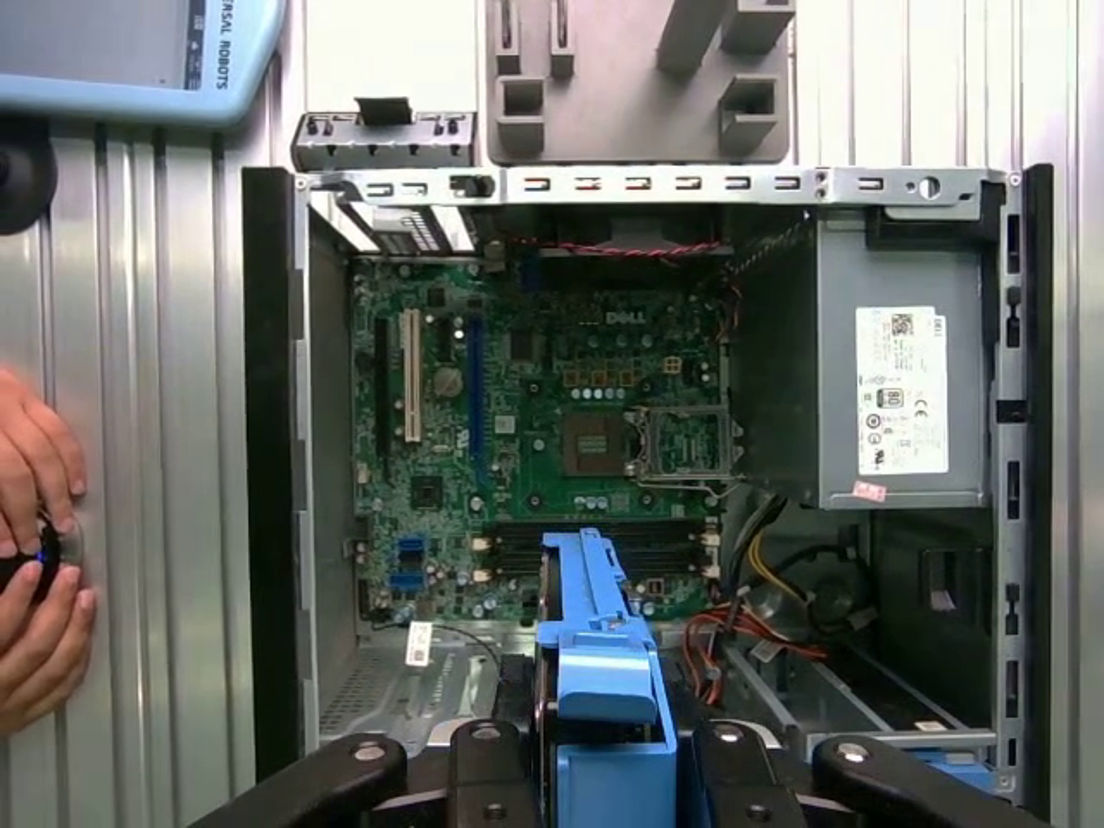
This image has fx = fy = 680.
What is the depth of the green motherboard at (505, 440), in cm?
44.5
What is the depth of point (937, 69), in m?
0.475
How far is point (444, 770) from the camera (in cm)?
10.6
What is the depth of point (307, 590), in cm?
30.3
